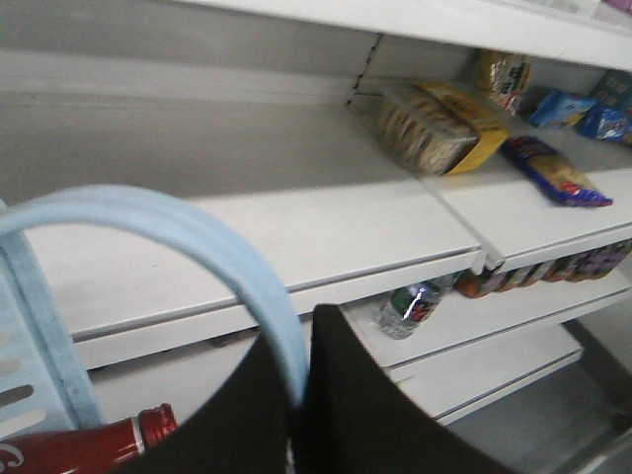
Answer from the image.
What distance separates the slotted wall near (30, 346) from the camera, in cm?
Roughly 24.0 centimetres.

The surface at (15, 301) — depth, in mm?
Depth: 229 millimetres.

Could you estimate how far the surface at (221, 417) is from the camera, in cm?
Its depth is about 7.1 centimetres.

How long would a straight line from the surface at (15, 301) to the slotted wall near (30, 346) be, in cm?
I'd say 2.6 centimetres.

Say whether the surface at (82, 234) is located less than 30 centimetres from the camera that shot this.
No.

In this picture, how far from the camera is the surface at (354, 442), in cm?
Depth: 6.6 centimetres.

